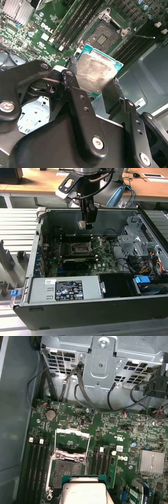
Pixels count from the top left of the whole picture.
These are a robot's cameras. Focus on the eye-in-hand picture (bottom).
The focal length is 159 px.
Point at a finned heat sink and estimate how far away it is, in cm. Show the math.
Pixel: (151, 461)
Edges: (139, 461), (163, 463)
Size in pixels = sqrt((163 - 139)^2 + (463 - 461)^2) = 24 px
Real size ≈ 4.6 cm
Depth = focal length * real size / size in pixels = 159 * 4.6 / 24 = 30.5 cm
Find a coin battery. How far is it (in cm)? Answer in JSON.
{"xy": [51, 414], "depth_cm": 31.4}
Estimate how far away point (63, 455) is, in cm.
30.7
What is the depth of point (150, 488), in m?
0.305
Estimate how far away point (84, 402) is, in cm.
33.2
